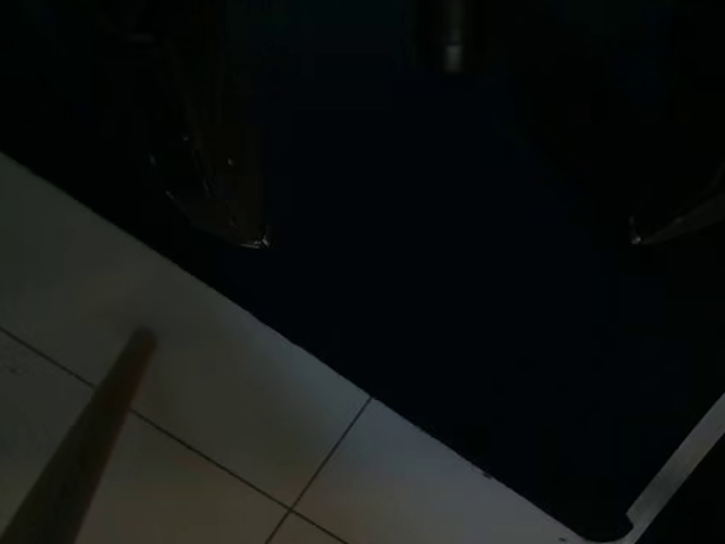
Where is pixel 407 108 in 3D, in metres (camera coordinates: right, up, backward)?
(0.048, 0.172, -0.666)

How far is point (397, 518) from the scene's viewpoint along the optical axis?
0.749 metres

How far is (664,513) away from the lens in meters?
0.724

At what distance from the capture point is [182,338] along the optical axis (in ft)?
2.373

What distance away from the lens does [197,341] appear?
2.373 feet

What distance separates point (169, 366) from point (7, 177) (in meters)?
0.274

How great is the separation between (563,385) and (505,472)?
12.8 cm

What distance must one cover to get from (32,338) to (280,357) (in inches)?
11.49

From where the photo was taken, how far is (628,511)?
0.726 m

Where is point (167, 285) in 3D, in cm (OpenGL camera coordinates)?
(-21.9, -1.6, -71.5)

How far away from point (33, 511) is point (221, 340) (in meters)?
0.318

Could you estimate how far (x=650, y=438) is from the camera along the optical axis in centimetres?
70.9

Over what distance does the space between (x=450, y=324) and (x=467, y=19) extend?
322 mm

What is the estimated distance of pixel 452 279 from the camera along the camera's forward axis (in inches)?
27.39

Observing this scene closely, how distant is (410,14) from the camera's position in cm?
65.0

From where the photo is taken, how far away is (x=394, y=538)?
2.473ft

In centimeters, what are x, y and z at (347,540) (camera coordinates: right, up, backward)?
(-1.8, -33.6, -75.9)

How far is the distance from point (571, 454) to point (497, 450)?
8.8cm
